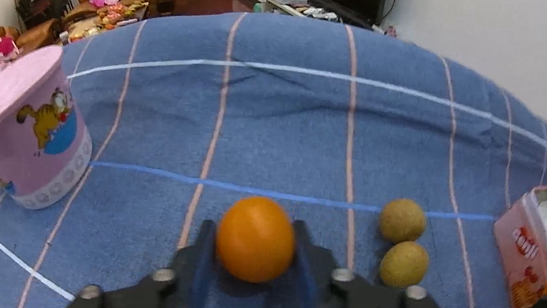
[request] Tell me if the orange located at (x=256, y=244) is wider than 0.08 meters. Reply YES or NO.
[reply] NO.
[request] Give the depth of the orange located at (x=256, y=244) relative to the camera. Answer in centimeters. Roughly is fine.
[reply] 9 centimeters from the camera.
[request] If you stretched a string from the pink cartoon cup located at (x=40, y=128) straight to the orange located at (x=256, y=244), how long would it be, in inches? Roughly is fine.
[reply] ~5 inches
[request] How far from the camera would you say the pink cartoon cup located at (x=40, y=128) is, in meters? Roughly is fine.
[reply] 0.10 meters.
